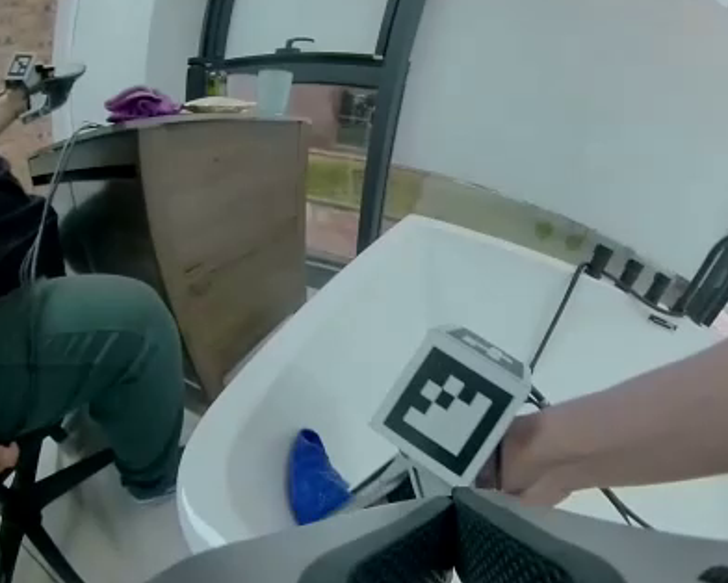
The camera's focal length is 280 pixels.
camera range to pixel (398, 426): 14.0 centimetres.
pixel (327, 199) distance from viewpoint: 132.4 centimetres.
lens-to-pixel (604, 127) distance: 75.0 centimetres.
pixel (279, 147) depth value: 66.1 centimetres.
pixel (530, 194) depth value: 96.8 centimetres.
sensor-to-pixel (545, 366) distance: 59.7 centimetres.
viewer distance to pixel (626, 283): 50.2 centimetres.
